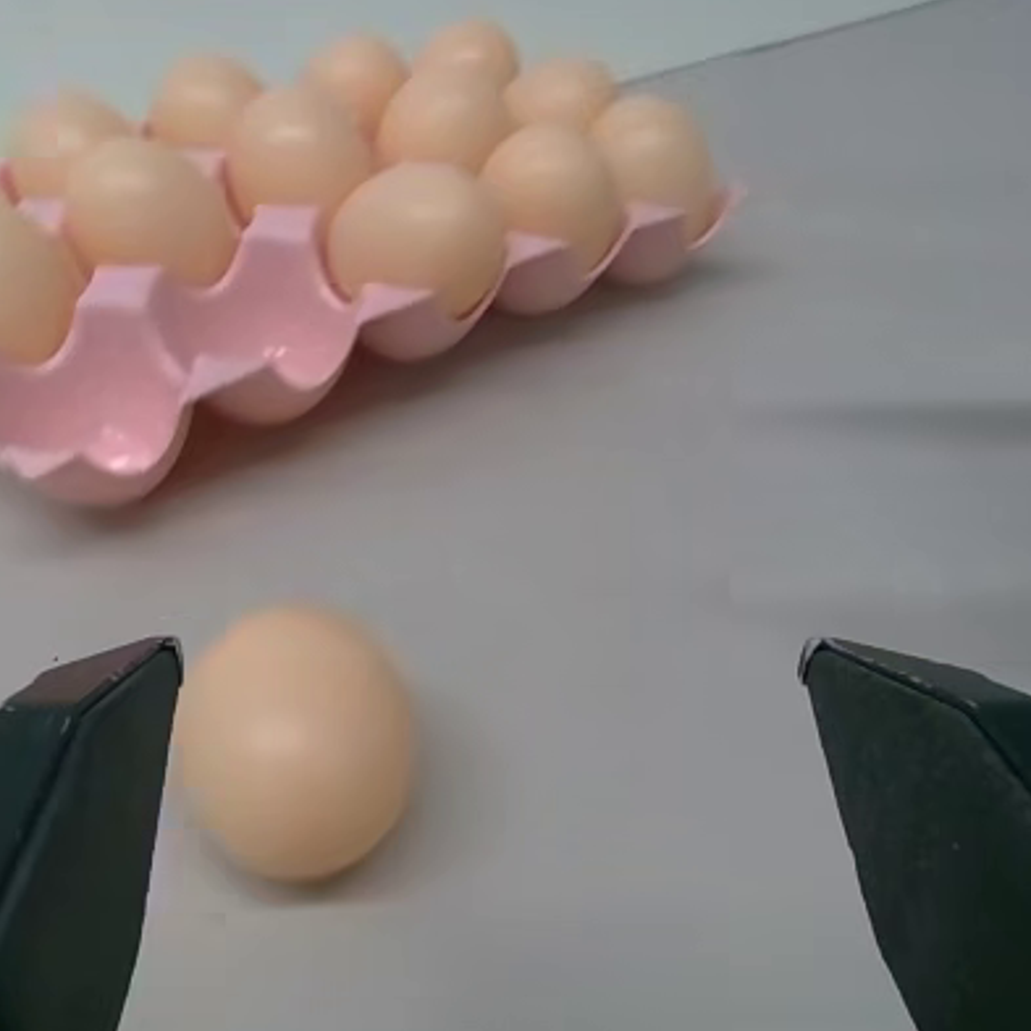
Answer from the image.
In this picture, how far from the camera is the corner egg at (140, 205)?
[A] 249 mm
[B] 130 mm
[A]
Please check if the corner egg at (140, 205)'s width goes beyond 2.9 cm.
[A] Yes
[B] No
[A]
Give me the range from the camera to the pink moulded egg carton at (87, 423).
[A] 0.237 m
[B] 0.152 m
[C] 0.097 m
[A]
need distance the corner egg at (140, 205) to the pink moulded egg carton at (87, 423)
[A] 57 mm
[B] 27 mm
[A]
